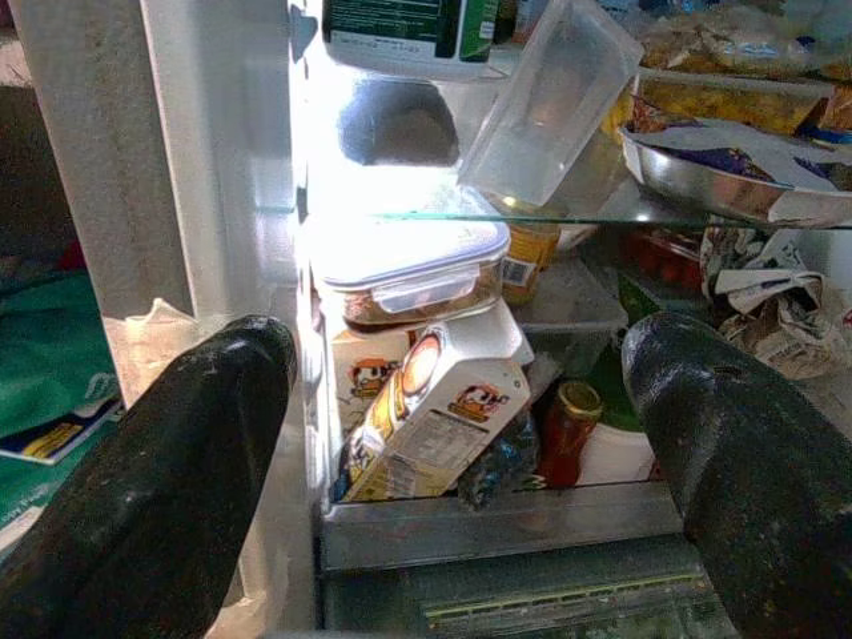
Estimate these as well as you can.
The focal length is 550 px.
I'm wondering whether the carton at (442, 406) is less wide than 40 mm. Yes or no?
no
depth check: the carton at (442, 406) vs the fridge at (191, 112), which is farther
The carton is deeper.
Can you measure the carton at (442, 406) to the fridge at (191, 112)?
Approximately 290 mm.
